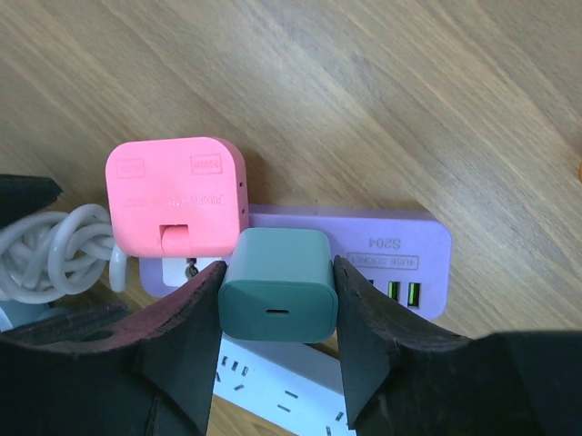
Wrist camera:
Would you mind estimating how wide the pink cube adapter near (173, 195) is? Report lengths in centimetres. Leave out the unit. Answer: 6.5
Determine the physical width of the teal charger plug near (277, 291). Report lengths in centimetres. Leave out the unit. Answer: 3.8
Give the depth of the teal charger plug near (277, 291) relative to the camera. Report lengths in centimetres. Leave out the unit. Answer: 12.2
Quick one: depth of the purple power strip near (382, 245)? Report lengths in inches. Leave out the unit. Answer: 6.5
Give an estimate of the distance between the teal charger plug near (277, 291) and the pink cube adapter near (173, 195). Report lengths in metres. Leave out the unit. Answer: 0.073
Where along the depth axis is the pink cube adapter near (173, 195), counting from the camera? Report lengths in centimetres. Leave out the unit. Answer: 16.3
